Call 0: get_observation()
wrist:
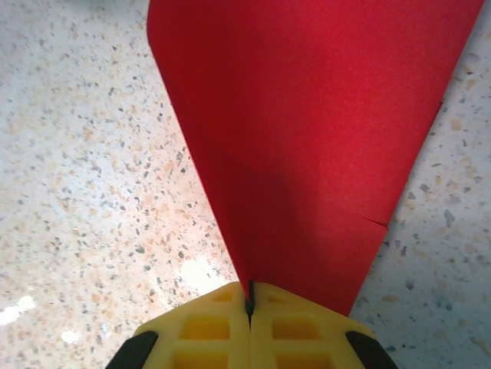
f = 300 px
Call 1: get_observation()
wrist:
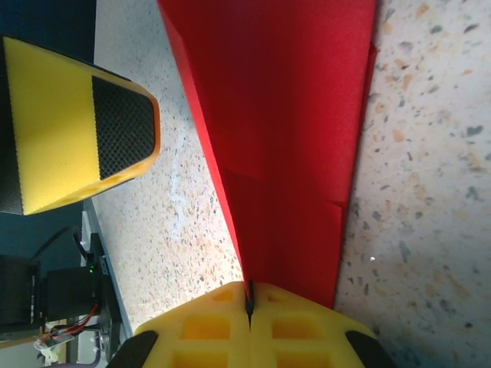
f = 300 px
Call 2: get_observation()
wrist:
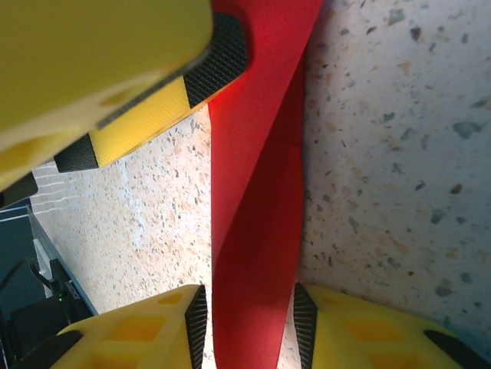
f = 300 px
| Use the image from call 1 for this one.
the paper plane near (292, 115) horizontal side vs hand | right |
